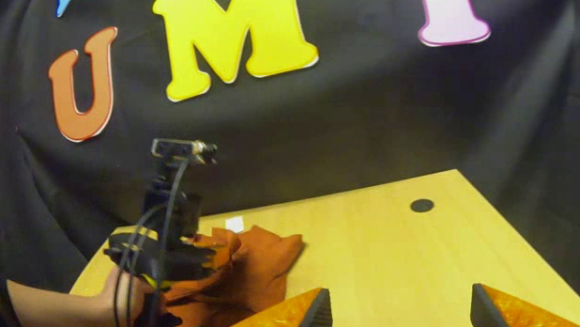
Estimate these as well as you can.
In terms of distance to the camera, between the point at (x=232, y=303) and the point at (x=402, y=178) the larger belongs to the point at (x=402, y=178).
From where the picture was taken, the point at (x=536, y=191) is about 0.64 m away.
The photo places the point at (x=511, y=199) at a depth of 0.67 m.
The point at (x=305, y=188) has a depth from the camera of 0.75 m.
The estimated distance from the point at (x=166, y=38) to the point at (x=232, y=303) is 0.63 m.
